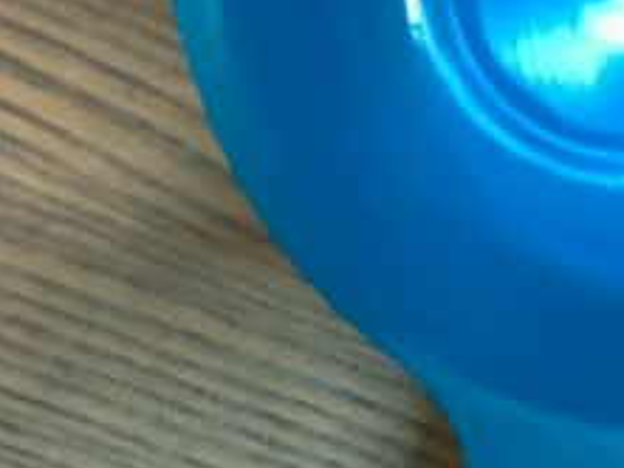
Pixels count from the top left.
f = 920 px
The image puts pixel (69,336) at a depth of 0.139 m.
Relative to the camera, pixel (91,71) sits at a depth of 0.130 m.
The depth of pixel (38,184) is 0.135 m.
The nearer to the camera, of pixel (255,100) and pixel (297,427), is pixel (255,100).
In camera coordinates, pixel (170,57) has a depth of 0.128 m.
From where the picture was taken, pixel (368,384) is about 0.132 m away.
